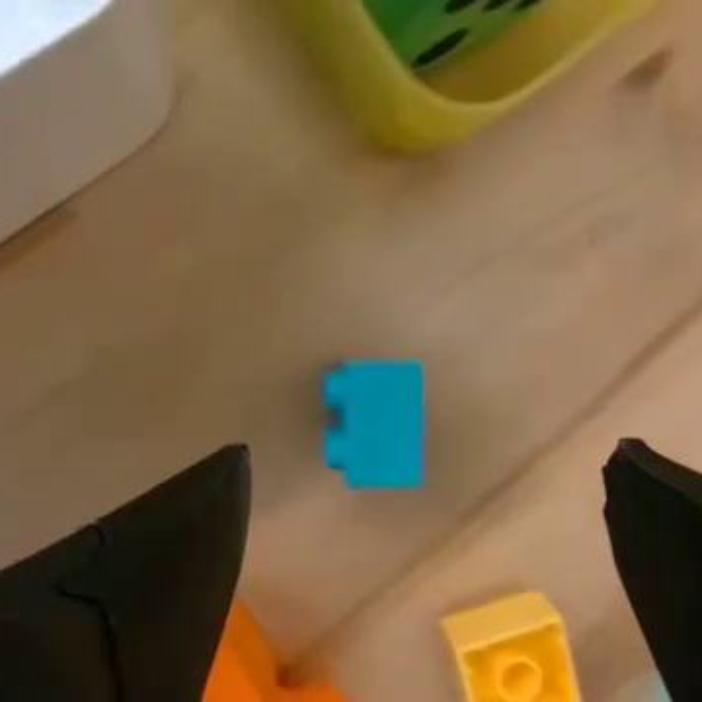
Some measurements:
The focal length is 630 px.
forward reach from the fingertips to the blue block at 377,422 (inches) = 1.8
